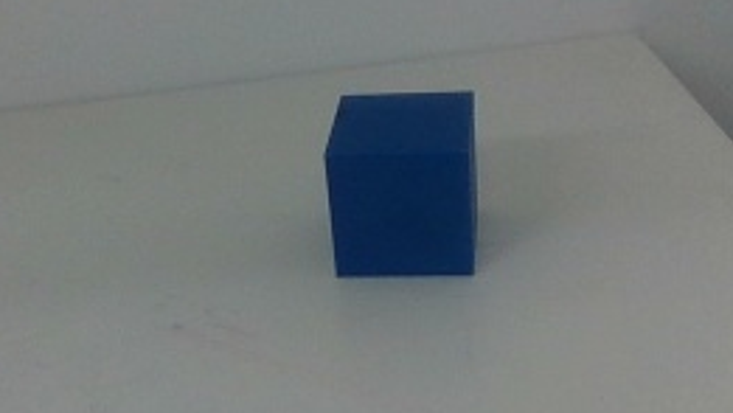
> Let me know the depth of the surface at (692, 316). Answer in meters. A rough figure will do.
Maybe 0.42 m.
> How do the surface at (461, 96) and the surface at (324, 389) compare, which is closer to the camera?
The surface at (324, 389) is closest.
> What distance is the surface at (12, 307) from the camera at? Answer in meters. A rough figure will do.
Somewhere near 0.46 m.
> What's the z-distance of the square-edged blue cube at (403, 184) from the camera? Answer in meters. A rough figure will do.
0.43 m, roughly.
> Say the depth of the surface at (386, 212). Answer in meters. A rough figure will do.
0.44 m from the camera.
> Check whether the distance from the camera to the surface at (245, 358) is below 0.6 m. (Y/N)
Y
